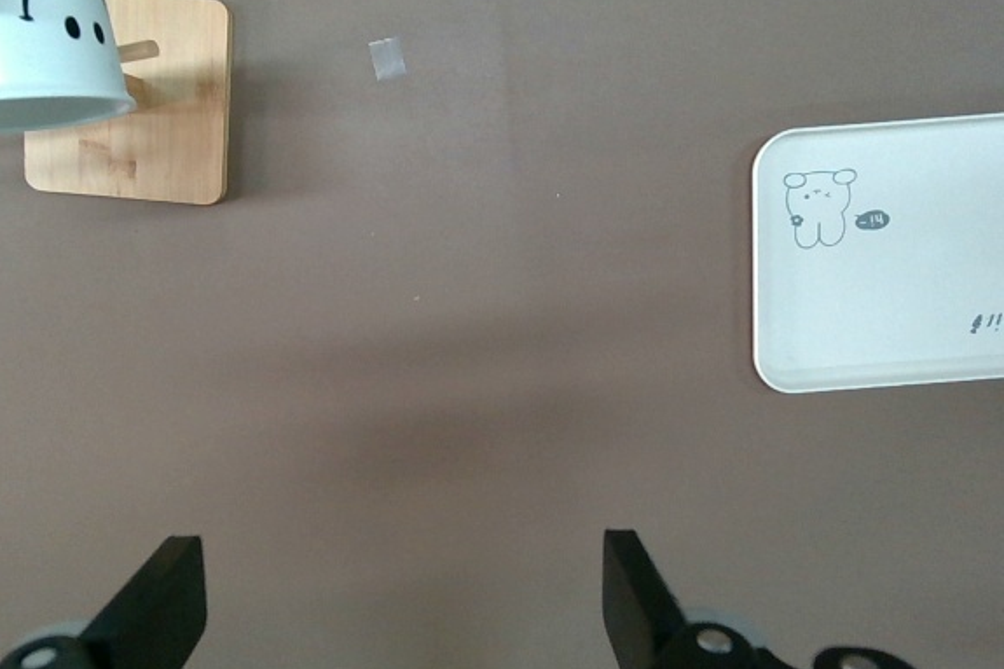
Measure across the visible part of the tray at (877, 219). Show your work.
Real size ≈ 21.8 cm
Opposite edges: (877, 125), (881, 385)
Apparent size = √((881 - 877)² + (385 - 125)²) = 260 px
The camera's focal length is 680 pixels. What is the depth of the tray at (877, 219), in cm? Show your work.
Distance from the camera = focal length × real size / apparent size = 680 × 21.8 / 260 = 57.0 cm
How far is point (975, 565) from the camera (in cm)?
60.0
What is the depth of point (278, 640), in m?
0.613
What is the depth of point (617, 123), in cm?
54.3
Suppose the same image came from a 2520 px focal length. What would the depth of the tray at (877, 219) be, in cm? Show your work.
Distance from the camera = focal length × real size / apparent size = 2520 × 21.8 / 260 = 211.3 cm
